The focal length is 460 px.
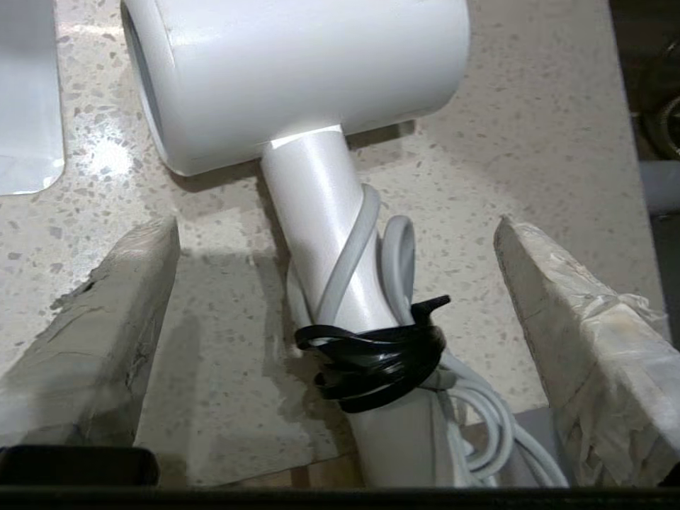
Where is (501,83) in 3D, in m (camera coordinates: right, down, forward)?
(0.090, -0.096, 0.262)

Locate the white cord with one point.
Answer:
(491, 418)

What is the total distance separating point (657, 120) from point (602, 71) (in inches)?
18.69

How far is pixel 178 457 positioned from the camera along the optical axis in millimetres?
179

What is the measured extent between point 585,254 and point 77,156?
0.265 metres

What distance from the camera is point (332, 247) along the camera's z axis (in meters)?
0.158

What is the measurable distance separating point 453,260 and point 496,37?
0.436 feet

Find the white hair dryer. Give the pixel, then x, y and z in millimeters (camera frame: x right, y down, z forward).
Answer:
[299, 78], at (-14, -59, 152)

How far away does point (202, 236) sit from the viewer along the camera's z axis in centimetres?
19.4

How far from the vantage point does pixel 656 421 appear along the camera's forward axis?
0.071m

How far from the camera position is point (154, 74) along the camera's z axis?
0.136m

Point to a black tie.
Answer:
(374, 357)

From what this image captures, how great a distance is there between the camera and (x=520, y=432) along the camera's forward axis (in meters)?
0.216

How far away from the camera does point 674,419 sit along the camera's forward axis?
0.071m

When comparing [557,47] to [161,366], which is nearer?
[161,366]

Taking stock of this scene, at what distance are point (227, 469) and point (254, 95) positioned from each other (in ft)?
0.487

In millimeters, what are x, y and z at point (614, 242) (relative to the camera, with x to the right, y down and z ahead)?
(159, -7, 277)

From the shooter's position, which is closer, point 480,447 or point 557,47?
point 480,447

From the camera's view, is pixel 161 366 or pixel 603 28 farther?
pixel 603 28

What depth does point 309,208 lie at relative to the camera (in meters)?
0.162
